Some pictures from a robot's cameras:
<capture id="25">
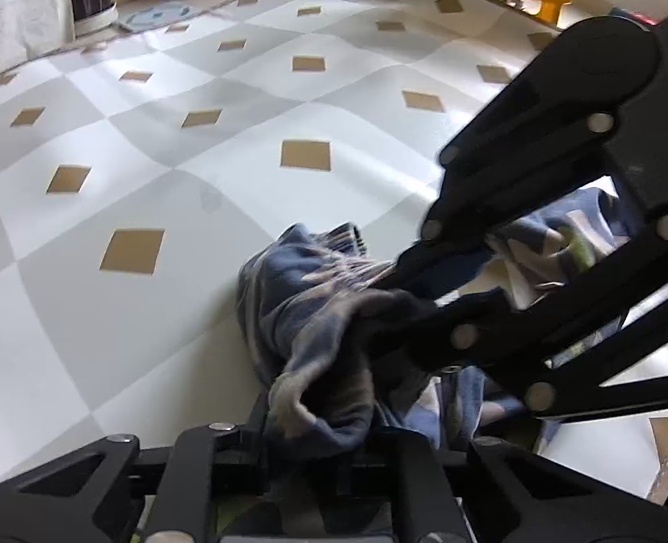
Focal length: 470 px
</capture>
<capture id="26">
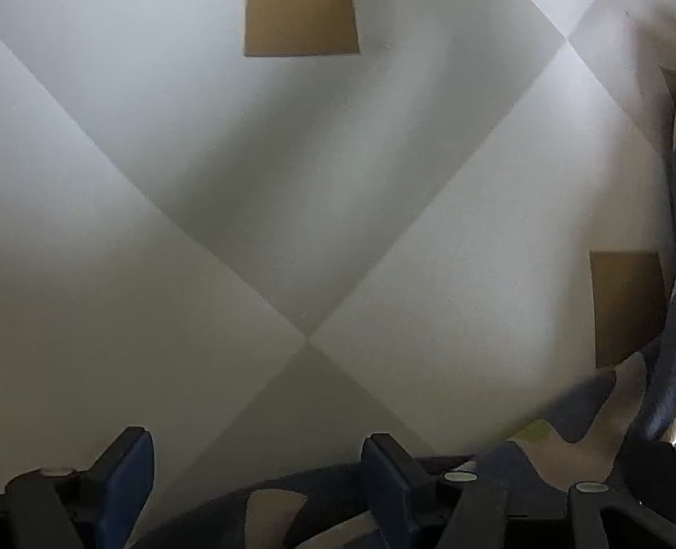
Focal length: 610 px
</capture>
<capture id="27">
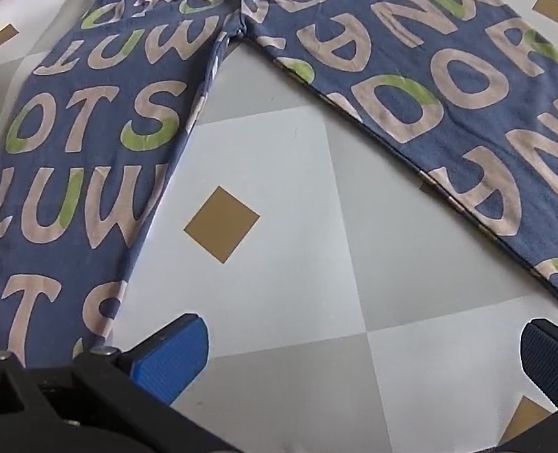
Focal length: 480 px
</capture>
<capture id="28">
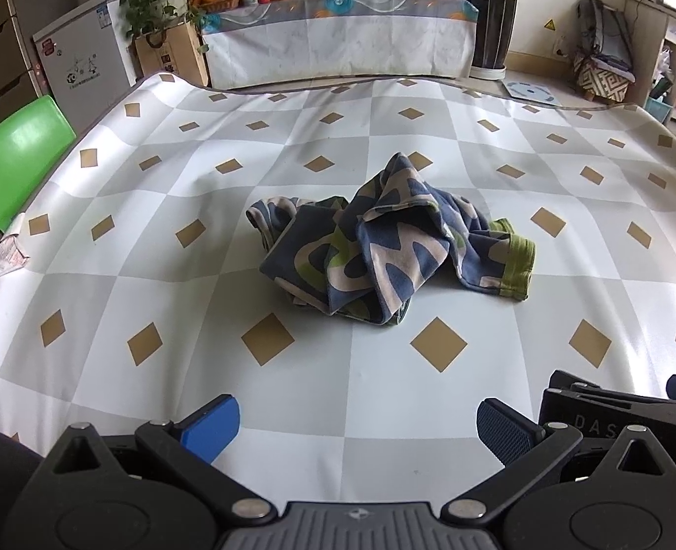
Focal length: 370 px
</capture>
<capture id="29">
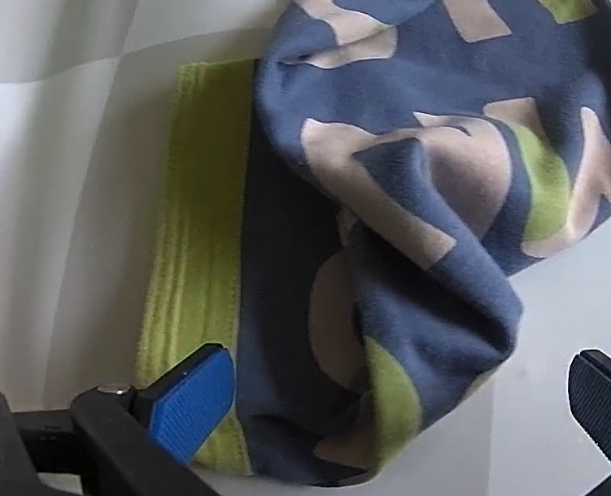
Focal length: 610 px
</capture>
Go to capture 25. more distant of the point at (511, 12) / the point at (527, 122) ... The point at (511, 12)
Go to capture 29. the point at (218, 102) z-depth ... 22.0cm
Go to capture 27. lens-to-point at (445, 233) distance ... 31.1cm
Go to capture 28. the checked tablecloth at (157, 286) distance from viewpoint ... 44.9cm
